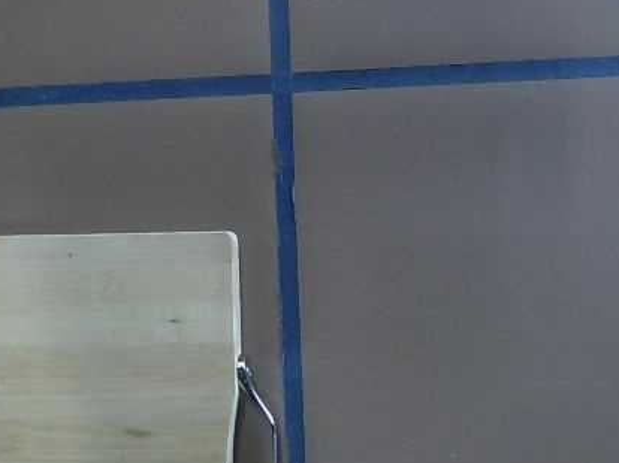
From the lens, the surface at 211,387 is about 34.5 cm away.
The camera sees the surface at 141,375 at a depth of 34.9 cm.
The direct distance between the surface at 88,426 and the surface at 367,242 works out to 16.7 cm.
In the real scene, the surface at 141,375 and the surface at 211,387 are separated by 3.6 cm, point to point.
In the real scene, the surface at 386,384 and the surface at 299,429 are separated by 5.0 cm, point to point.
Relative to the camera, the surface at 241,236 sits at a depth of 35.8 cm.
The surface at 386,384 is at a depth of 35.1 cm.
